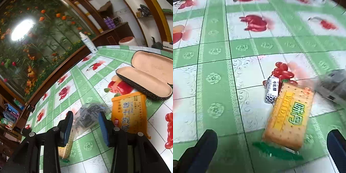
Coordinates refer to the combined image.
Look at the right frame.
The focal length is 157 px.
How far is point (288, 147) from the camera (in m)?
0.169
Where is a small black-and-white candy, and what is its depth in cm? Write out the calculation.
Location: (273, 89)
Edge pixels: (270, 103), (272, 75)
Apparent size = sqrt((272 - 270)^2 + (103 - 75)^2) = 28 px
True size: about 3.9 cm
Distance from the camera = focal length * true size / apparent size = 157 * 3.9 / 28 = 21.9 cm
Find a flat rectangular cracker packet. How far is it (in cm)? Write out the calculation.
Location: (289, 118)
Edge pixels: (272, 109), (308, 122)
Apparent size = sqrt((308 - 272)^2 + (122 - 109)^2) = 38 px
True size: about 4.8 cm
Distance from the camera = focal length * true size / apparent size = 157 * 4.8 / 38 = 19.8 cm
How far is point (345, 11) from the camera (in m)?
0.475
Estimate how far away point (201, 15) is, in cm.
36.2
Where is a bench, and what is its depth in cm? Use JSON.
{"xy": [228, 69], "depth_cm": 25.0}
